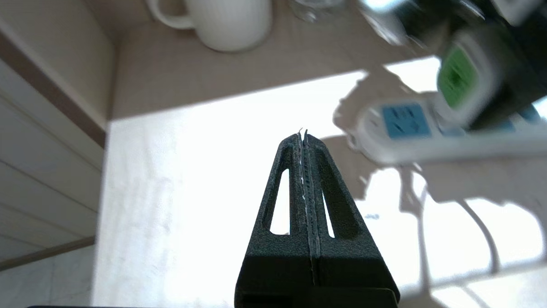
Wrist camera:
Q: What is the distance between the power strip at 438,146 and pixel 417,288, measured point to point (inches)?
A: 4.7
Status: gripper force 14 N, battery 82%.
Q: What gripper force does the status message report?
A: 14 N
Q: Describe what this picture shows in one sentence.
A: A pointed gripper reaches over a sunlit surface with a mug near the top and a power strip with things plugged into it on the right.
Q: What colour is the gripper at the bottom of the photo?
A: The gripper is black.
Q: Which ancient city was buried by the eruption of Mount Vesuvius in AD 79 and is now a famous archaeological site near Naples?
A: Pompeii was buried by the eruption of Mount Vesuvius in AD 79.
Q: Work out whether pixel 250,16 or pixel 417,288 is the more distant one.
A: pixel 250,16
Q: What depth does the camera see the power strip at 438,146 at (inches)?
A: 10.1
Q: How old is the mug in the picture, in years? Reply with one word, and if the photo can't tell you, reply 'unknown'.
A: Unknown
